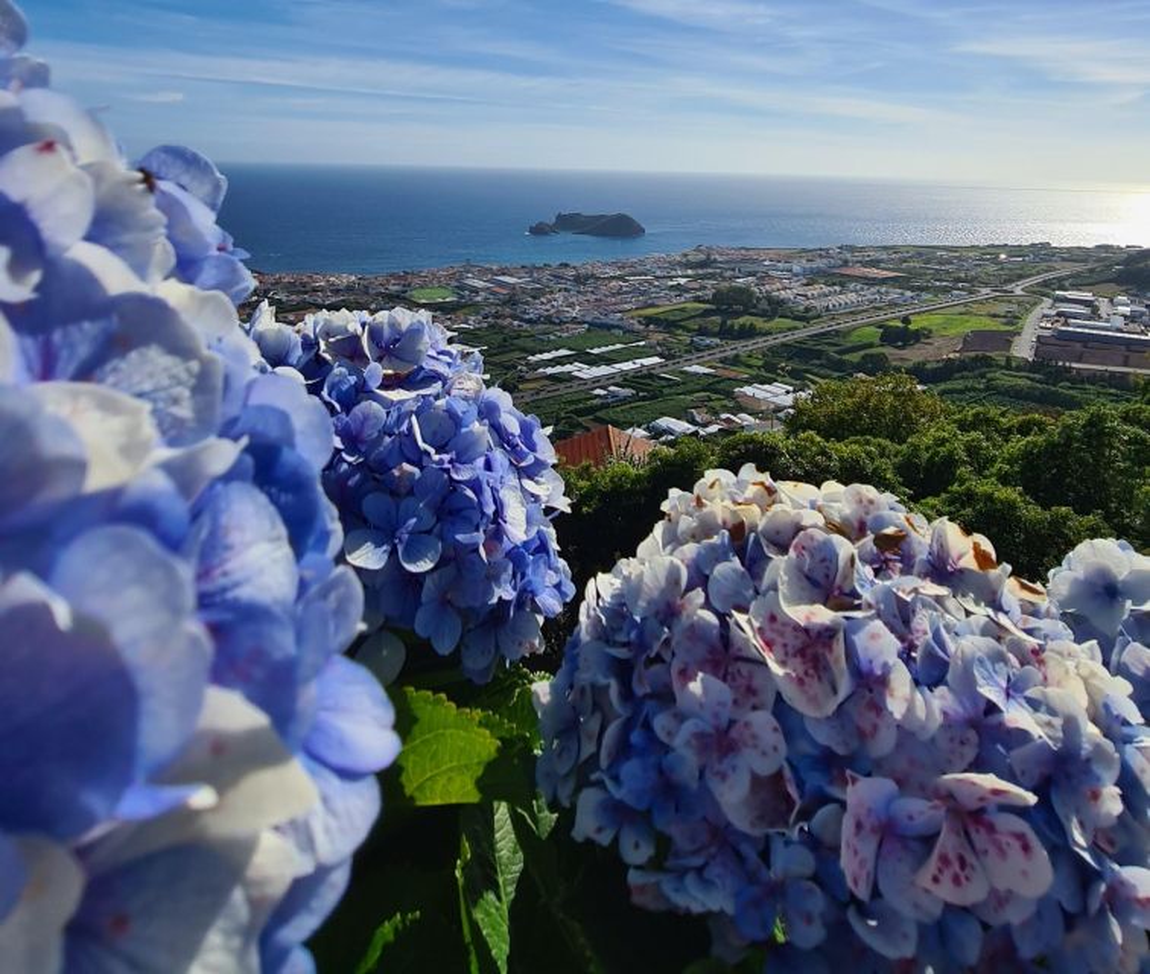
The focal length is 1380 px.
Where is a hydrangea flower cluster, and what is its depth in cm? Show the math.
Location: (432, 483)
Opposite edges: (338, 312), (527, 653)
Size in pixels = √((527 − 338)² + (653 − 312)²) = 390 px
Actual size ≈ 18.0 cm
Depth = focal length × actual size / size in pixels = 1380 × 18.0 / 390 = 63.7 cm
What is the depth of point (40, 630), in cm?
58.6
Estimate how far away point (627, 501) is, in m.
0.944
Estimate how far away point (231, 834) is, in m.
0.588
